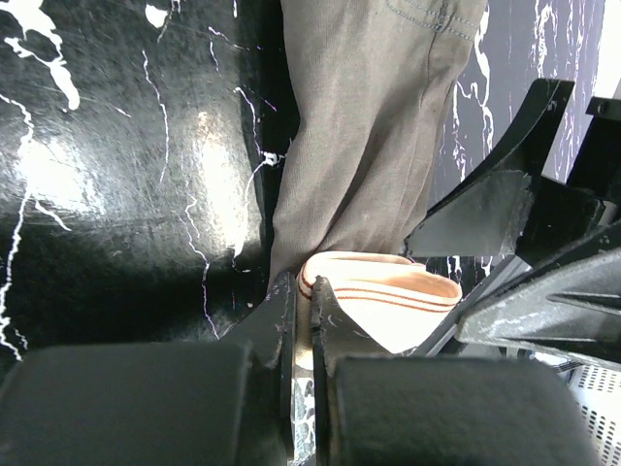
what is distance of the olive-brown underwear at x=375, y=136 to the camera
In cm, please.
It's roughly 16.2 cm from the lens.
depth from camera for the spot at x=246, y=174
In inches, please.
Close to 5.4 in.
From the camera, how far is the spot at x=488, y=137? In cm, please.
Close to 28.8 cm.
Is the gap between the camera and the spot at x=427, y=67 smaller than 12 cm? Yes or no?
No.
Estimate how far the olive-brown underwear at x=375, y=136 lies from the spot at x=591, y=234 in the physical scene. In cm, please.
Best guess: 9.0 cm.
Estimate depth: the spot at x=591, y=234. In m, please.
Close to 0.139 m.
